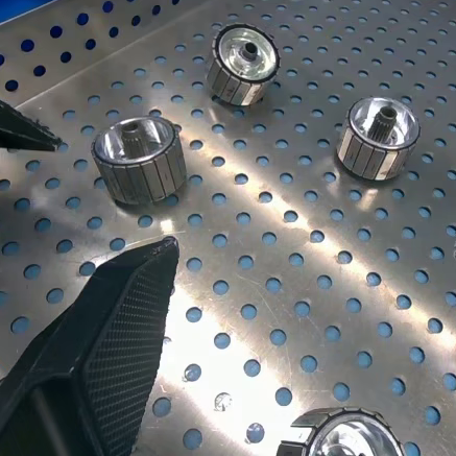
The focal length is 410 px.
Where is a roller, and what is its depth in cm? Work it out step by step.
Position in the image: (348, 440)
Edges: (290, 432), (391, 432)
Apparent size = 391 - 290 = 101 px
Physical size ≈ 3.5 cm
Distance = focal length * physical size / apparent size = 410 * 3.5 / 101 = 14.2 cm
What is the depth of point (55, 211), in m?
0.186
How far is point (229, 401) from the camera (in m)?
0.154
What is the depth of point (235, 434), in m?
0.148
